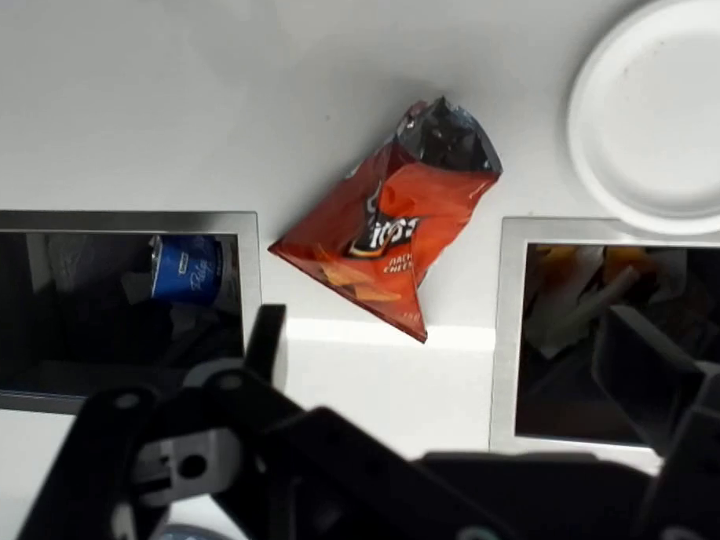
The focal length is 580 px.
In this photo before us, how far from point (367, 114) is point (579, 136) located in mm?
143

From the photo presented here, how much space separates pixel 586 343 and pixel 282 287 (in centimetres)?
48.1

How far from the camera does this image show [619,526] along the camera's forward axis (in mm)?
84

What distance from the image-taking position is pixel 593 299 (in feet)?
2.410

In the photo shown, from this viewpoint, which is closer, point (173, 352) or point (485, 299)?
point (485, 299)

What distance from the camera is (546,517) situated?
0.085 m

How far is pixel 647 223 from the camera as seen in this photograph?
0.391m

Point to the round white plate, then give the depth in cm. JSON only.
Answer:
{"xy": [696, 117], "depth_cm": 37.9}

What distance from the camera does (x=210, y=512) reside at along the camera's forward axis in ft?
1.711

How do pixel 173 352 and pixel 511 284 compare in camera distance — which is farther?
pixel 173 352

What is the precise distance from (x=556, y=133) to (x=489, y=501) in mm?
352

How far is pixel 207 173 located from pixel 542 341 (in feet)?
1.657

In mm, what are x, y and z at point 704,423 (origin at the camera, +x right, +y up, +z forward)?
(57, -26, 99)

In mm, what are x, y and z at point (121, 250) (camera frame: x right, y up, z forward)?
(-317, 26, 749)

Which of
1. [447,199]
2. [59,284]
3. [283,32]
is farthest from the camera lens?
[59,284]

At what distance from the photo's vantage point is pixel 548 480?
0.305 ft

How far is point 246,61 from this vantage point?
0.414m

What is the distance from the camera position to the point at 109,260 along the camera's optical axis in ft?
2.445
